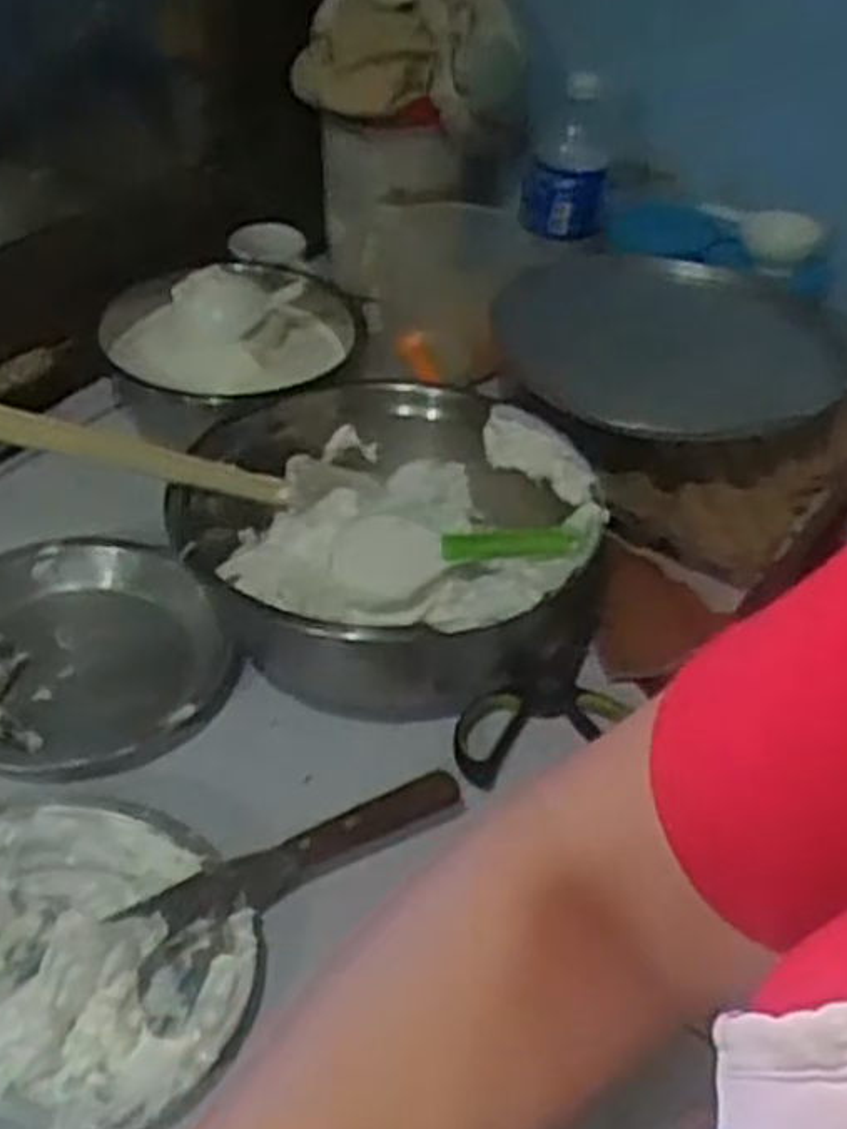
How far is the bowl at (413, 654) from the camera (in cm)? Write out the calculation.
Edges: (170, 546), (603, 546)
True span ≈ 32.5 cm
Span in the image = 603 - 170 = 433 px
Focal length ≈ 1210 px
Depth = focal length × true span / span in the image = 1210 × 32.5 / 433 = 90.8 cm
